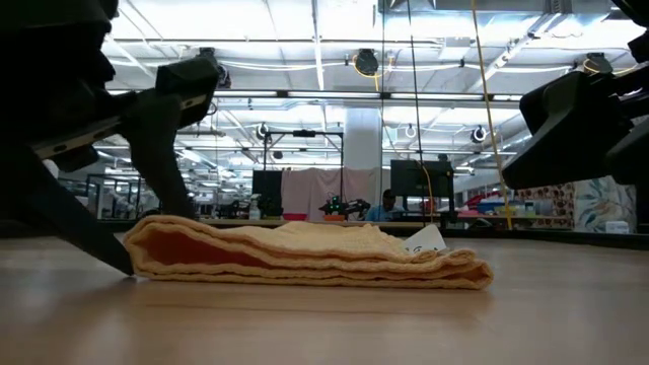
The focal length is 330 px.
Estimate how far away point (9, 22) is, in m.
0.121
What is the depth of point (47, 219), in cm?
17.0
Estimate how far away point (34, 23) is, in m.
0.127
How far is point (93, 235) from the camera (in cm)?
15.9
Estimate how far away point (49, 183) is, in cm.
15.6
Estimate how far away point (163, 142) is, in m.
0.194
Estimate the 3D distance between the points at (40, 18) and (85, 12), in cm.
1.7
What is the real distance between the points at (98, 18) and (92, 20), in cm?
0.3
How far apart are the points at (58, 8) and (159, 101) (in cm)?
6.3
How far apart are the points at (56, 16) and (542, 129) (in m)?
0.232
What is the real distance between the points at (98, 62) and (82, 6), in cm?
4.8
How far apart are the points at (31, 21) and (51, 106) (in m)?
0.070
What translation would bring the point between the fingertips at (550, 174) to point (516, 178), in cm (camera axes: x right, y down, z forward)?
0.1, 0.1, 2.6
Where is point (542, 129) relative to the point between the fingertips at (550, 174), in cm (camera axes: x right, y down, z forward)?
2.4, -2.6, 4.2
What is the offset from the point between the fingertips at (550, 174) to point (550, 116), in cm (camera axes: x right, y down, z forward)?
3.5, -3.4, 5.1
